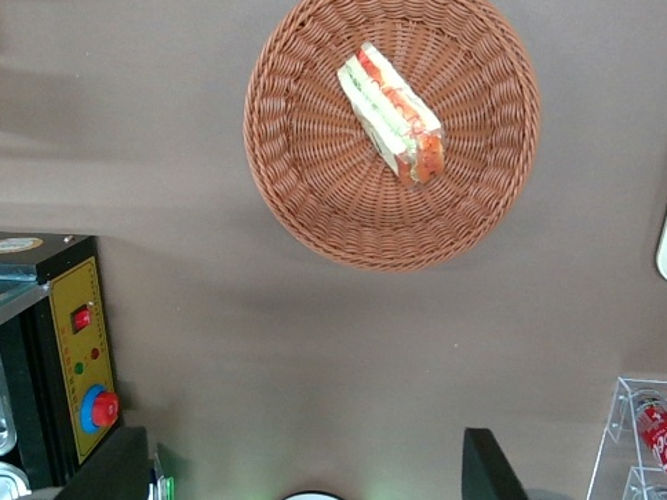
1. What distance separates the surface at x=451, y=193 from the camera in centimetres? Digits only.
59
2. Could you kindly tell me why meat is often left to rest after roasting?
Resting lets the juices settle back through the meat, so less is lost when it is carved.
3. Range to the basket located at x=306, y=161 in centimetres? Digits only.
59
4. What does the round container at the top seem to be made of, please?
It seems to be made of woven brown wicker or a similar material.
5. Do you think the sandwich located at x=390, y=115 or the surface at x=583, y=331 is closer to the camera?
sandwich located at x=390, y=115
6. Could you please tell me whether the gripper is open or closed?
The gripper appears to be open, with its two dark fingers well apart at the bottom edge.
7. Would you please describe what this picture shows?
Seen from above, a grey surface holds a round basket with a wrapped sandwich in it, a black and yellow machine with a red knob at the left, and a clear holder with a red can at the lower right.
